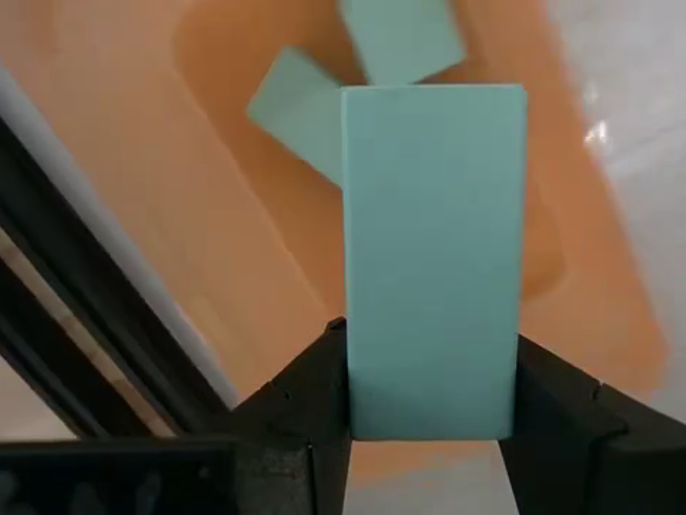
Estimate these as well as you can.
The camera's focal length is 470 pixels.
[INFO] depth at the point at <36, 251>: 219 millimeters.
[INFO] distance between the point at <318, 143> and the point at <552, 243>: 104 millimeters.
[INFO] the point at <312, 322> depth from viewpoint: 221 millimeters.
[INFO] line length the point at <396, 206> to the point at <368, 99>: 17 millimeters.
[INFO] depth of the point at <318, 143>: 170 millimeters.
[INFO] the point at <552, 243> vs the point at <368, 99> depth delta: 117 millimeters.
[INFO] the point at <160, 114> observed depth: 200 millimeters.
